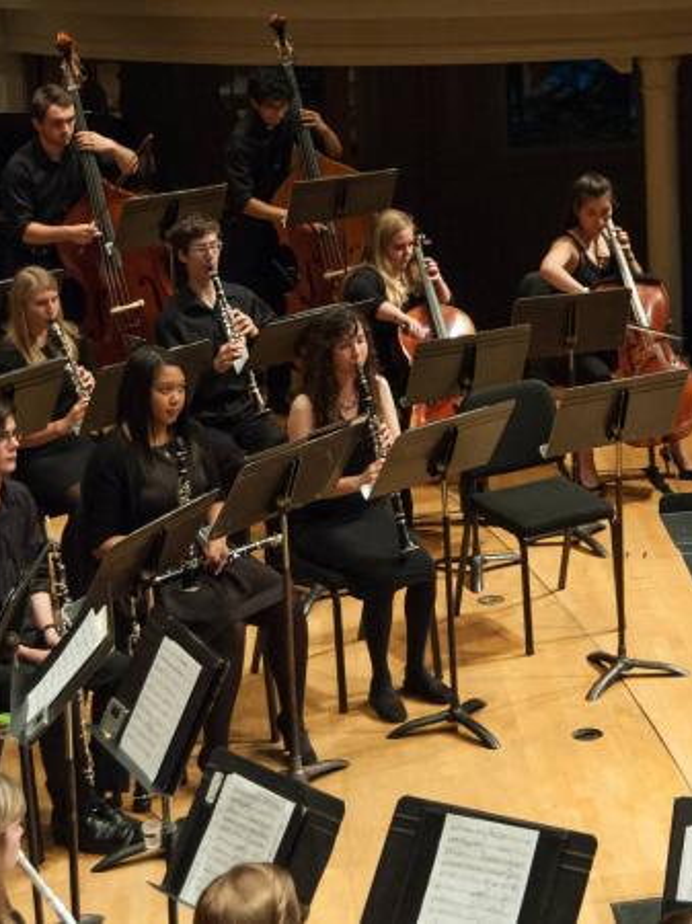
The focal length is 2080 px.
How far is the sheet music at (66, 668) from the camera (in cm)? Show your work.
Endpoints: (109, 614), (27, 729)
Real size ≈ 32.5 cm
Size in pixels = √((109 - 27)² + (729 - 614)²) = 141 px
Depth = focal length × real size / size in pixels = 2080 × 32.5 / 141 = 479.4 cm
